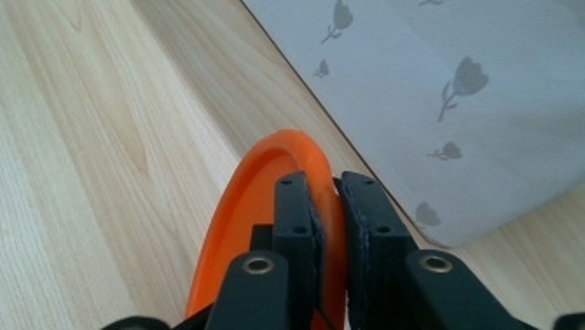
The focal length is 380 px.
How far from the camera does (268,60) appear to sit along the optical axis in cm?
32.8

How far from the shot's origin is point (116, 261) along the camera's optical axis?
224 mm

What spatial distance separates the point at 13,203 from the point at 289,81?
213 millimetres

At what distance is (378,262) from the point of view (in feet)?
0.254

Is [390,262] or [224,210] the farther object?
[224,210]

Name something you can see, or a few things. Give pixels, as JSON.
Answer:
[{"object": "plate", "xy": [259, 199]}]

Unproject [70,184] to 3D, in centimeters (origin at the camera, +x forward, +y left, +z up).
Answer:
(24.2, 14.2, -1.2)

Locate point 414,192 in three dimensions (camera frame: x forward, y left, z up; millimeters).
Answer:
(256, -83, -19)

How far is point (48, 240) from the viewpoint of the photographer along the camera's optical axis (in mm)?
223

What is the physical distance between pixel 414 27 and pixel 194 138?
16.3cm

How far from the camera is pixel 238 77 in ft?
1.025

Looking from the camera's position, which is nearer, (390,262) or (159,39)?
(390,262)

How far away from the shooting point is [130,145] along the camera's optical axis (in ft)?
0.863

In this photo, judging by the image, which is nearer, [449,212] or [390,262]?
[390,262]

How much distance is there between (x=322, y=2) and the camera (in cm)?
25.9

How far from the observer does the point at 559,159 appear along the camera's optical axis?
175 mm

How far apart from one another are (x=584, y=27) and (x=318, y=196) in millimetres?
124

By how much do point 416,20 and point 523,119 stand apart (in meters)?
0.074
